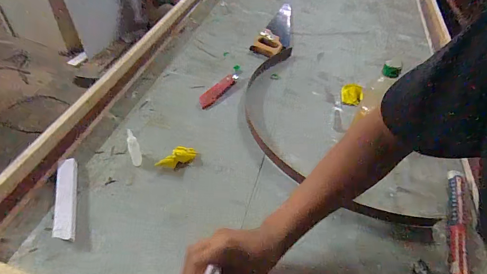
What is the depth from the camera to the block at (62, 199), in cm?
52.6
